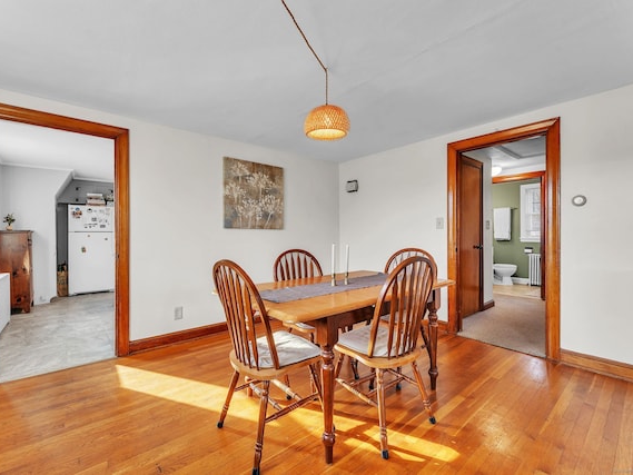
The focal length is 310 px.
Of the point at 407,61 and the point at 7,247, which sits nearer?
the point at 407,61

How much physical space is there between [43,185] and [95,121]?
3.47m

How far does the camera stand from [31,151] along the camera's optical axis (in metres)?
4.13

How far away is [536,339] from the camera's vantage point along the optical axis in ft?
10.4

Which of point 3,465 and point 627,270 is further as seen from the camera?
point 627,270

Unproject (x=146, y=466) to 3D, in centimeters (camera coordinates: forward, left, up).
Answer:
(148, 81, -109)

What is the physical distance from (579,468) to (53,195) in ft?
22.7

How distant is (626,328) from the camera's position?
7.80 feet

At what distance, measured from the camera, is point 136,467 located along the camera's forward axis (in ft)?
4.84

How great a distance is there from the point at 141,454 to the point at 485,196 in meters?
4.55

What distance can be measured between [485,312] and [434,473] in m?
3.33

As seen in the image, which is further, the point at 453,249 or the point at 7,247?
the point at 7,247

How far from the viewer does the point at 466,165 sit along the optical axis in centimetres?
385

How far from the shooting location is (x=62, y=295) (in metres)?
5.51

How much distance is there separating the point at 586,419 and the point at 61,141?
18.0ft

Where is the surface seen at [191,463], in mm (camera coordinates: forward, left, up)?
(1504, 601, -1088)

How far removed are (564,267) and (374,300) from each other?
1.99 meters

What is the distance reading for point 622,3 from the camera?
1.51m

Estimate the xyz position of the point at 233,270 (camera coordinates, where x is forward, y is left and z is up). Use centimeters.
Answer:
(152, 41, -16)

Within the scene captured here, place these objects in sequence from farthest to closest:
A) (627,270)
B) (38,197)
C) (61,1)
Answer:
(38,197) → (627,270) → (61,1)

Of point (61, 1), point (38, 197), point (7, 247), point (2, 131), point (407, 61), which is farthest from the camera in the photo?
point (38, 197)

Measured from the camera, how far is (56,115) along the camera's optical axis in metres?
2.51

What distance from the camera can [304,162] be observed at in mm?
4347
